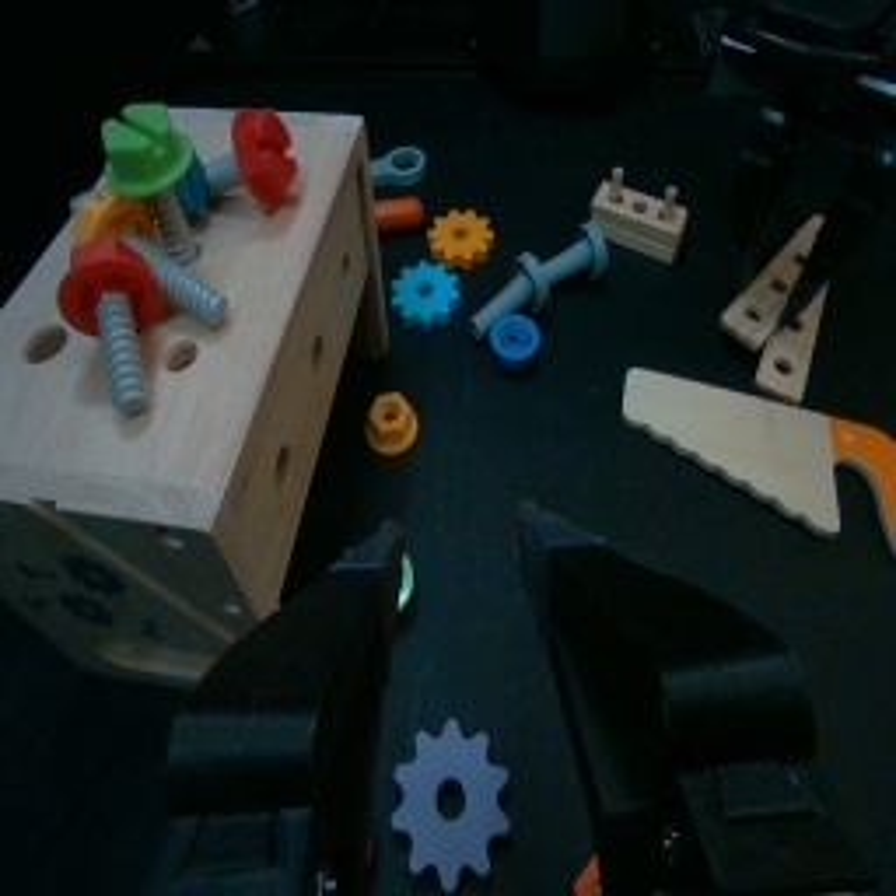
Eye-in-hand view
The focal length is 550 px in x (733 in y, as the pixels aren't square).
The blue plastic gear located at (425,295) measures 4.5 cm across.
